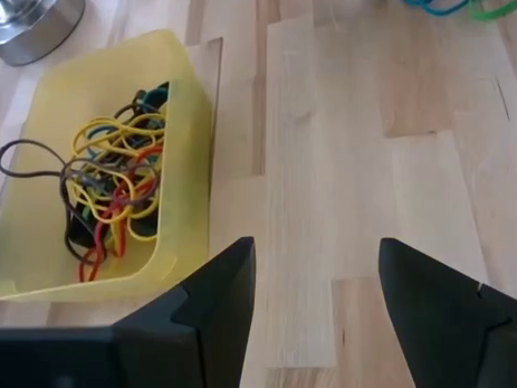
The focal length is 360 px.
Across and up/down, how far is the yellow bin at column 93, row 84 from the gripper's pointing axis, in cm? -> left 17.5 cm; up 3.6 cm
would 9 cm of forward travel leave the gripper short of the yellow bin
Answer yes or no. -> yes
